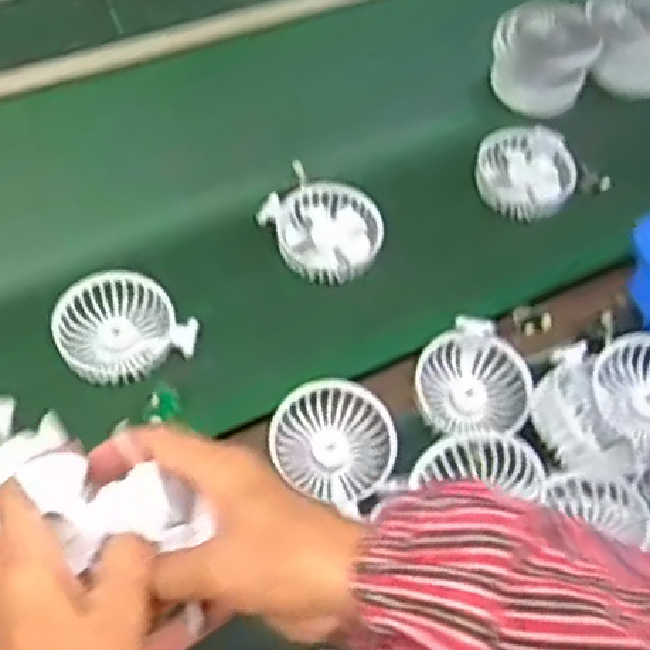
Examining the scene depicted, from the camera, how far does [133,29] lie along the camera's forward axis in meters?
0.92

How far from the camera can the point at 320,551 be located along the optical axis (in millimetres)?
366

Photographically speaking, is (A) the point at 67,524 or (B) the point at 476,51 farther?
(B) the point at 476,51

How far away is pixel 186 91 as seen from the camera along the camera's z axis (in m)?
0.81

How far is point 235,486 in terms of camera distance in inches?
15.55

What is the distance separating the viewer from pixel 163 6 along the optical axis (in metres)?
0.94

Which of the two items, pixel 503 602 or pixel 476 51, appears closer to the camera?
pixel 503 602

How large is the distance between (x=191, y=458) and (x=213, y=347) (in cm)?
48.5

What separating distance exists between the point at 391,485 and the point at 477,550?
298mm

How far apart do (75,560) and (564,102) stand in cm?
66.0

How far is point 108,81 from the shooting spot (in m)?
0.82

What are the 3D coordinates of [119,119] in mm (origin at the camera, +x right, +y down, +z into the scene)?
(-187, -187, 830)

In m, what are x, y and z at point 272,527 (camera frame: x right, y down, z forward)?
(-0.021, 0.081, 0.375)

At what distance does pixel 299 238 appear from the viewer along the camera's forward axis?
0.78 metres

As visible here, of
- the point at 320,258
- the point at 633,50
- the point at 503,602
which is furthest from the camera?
the point at 633,50

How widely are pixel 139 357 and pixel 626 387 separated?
0.37 meters

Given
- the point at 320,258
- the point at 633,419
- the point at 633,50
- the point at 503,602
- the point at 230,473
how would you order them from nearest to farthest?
1. the point at 503,602
2. the point at 230,473
3. the point at 633,419
4. the point at 320,258
5. the point at 633,50

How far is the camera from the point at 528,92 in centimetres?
87.5

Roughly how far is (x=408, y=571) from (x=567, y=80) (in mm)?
638

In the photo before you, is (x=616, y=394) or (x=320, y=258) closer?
(x=616, y=394)

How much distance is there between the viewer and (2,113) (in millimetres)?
826

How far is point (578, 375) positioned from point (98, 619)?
432 millimetres

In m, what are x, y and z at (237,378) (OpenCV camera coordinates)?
(-0.085, 0.052, 0.900)
